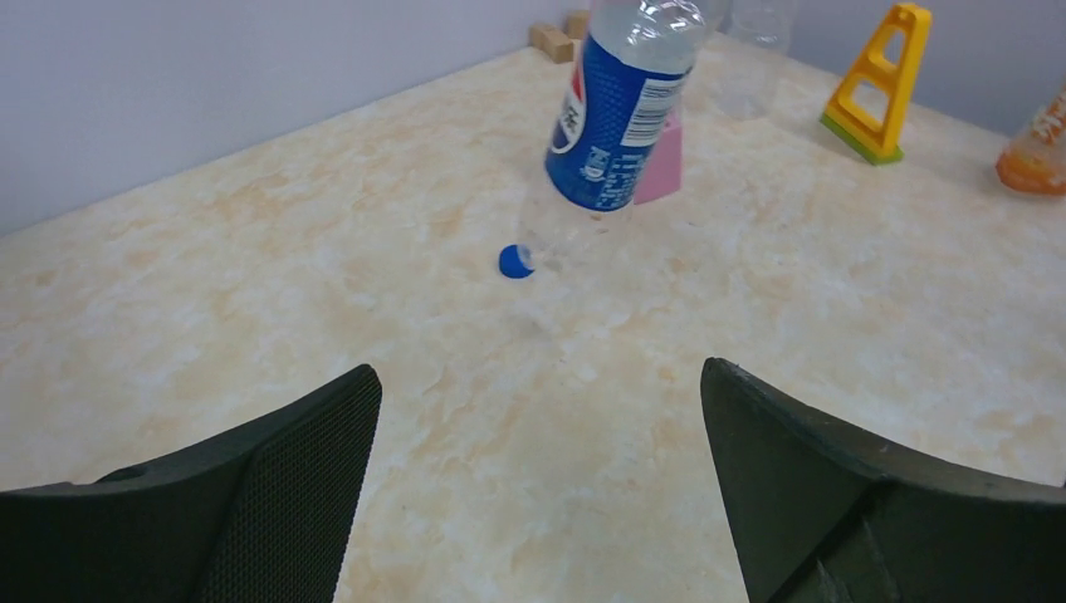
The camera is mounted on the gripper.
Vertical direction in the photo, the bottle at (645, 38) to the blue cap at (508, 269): down.
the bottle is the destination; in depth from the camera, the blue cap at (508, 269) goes closer
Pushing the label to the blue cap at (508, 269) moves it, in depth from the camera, farther
